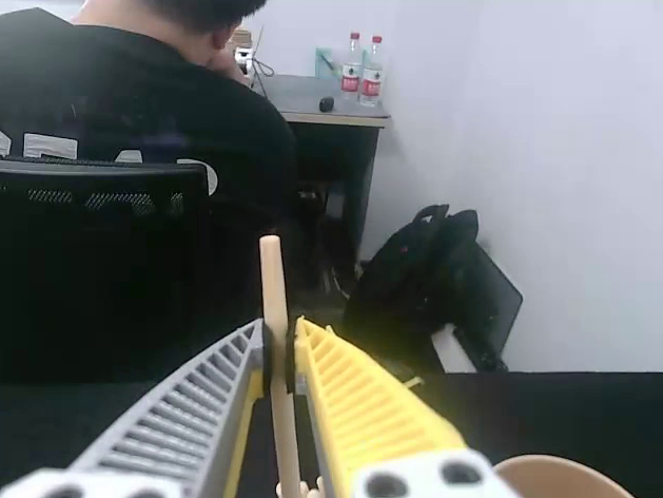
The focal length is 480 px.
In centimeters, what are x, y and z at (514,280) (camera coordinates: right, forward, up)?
(44.3, 117.6, -7.5)

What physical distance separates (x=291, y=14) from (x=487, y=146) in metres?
0.859

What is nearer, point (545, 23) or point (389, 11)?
point (545, 23)

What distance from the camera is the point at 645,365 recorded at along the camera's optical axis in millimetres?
836

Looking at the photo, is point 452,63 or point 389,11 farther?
point 389,11

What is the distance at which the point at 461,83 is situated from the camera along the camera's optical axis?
142.8cm

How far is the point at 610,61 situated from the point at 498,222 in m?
0.443

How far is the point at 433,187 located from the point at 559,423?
1.163 meters

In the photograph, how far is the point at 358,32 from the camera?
1.769 metres

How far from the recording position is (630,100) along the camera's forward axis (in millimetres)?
874

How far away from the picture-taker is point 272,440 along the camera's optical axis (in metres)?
0.421

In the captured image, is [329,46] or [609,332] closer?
[609,332]

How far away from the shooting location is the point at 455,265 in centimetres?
131.3

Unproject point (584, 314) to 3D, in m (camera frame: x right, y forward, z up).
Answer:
(0.501, 0.969, -0.130)

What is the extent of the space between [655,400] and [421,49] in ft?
4.534

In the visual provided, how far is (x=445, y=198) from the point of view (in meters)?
1.494

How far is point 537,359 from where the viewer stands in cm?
110.1

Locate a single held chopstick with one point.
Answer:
(271, 281)
